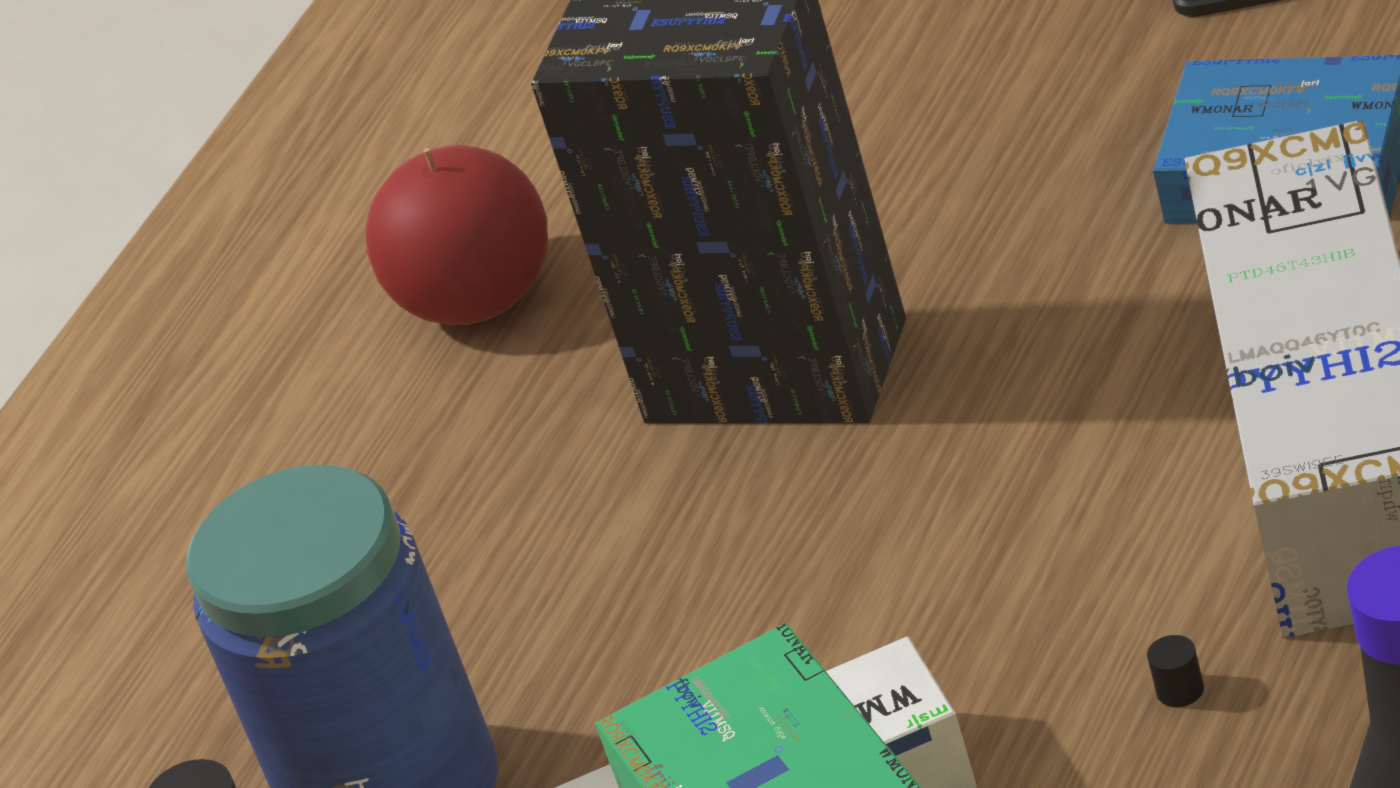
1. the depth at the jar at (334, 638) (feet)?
4.8
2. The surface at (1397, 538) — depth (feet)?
4.8
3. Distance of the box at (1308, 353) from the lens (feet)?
5.0
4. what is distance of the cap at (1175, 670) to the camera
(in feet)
4.9
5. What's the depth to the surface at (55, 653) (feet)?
5.5
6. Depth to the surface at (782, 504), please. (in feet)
5.3
